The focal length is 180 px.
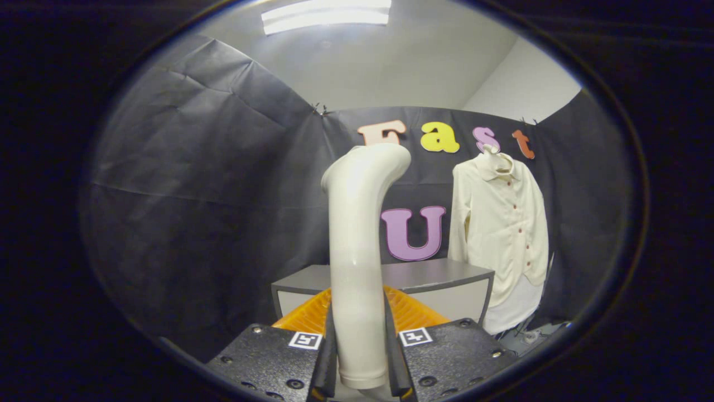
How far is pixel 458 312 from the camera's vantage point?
1.022 feet

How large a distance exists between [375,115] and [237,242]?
105.7 cm

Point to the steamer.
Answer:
(357, 234)

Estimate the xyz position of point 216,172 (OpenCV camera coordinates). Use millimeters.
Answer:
(-390, -112, 370)

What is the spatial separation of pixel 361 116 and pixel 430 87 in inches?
67.11

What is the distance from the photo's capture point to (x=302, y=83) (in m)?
1.594

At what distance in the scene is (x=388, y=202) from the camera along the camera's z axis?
88.4 cm

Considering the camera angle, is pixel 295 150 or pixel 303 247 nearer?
pixel 303 247

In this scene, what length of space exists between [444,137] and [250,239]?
3.635 feet

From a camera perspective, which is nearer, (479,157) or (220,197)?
(220,197)

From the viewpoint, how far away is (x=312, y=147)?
838 millimetres

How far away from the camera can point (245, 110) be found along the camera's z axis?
0.435m

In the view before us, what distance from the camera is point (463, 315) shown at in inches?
12.12

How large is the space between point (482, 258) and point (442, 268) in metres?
0.141

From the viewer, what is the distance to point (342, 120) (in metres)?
1.004

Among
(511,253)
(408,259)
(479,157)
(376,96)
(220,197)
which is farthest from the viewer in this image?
(376,96)

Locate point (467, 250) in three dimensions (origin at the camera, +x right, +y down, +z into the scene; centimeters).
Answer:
(33.3, 15.2, 49.3)

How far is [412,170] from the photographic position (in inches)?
35.23
